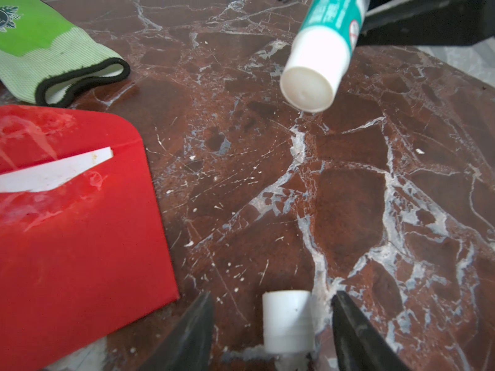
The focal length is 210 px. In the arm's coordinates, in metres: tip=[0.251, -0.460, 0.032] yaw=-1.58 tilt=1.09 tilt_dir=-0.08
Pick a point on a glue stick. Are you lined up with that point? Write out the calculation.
Glue stick: pixel (324, 48)
Where the gripper would land if it went straight down: (270, 305)
Gap right in the picture ~ 0.008 m
Gap up in the picture ~ 0.063 m
Picture right, in the arm's axes = (cos(yaw), sin(yaw)) = (cos(-1.58), sin(-1.58)) = (-0.009, -1.000)
Picture up, in the arm's axes = (-sin(yaw), cos(yaw)) = (1.000, -0.009)
Move = gap right * picture right + gap up * picture up = 0.008 * (-0.009, -1.000) + 0.063 * (1.000, -0.009) = (0.063, -0.009) m
Goal = tip + move = (0.251, -0.460) + (0.063, -0.009) = (0.314, -0.469) m
Distance to move = sqrt(0.063**2 + (-0.009)**2) = 0.064 m
Lined up (within 0.02 m)? 0.064 >= 0.02, so no
